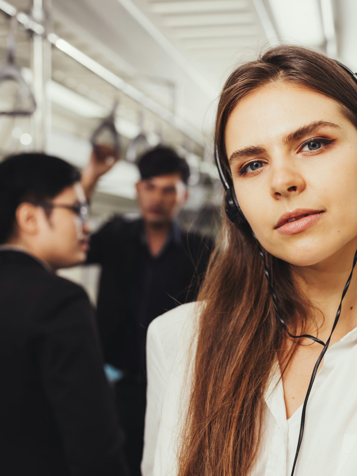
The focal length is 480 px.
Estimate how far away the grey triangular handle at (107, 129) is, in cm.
280.7
